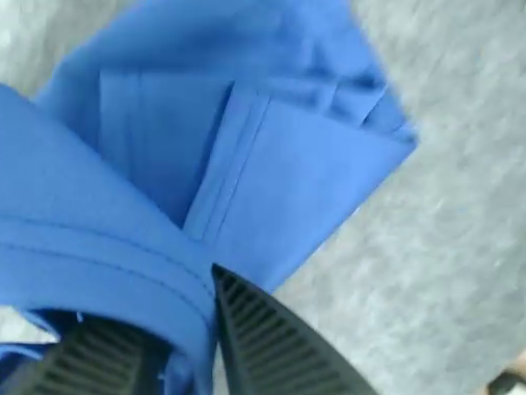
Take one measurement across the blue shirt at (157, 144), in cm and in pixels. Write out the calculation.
Actual span ≈ 13.5 cm
Edges: (56, 68), (307, 256)
Span in pixels = √((307 - 56)² + (256 - 68)²) = 314 px
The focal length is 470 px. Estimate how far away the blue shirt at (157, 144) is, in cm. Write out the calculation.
Depth = focal length × actual span / span in pixels = 470 × 13.5 / 314 = 20.2 cm
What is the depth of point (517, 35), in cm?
20.6
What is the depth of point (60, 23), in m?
0.208
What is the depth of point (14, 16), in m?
0.208
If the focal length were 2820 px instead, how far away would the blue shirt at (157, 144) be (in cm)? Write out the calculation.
Depth = focal length × actual span / span in pixels = 2820 × 13.5 / 314 = 121.2 cm
